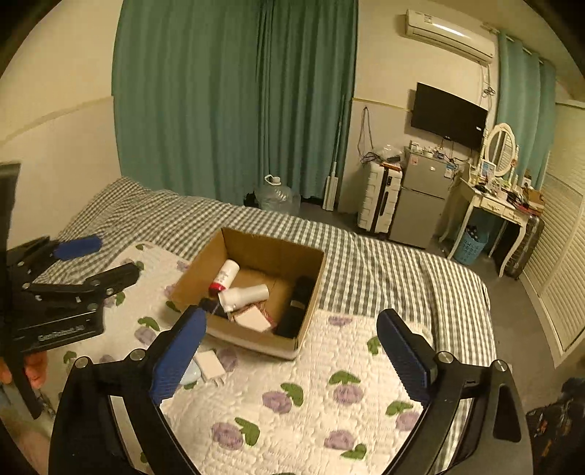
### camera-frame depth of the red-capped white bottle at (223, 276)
The distance between the camera and the red-capped white bottle at (223, 276) comes out to 45.0 cm.

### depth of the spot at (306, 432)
The distance between the camera and the spot at (306, 432) comes out to 25.1 cm.

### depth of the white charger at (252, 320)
The distance between the camera and the white charger at (252, 320) comes out to 38.3 cm.

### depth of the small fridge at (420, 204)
The distance between the camera and the small fridge at (420, 204) comes out to 163.1 cm.

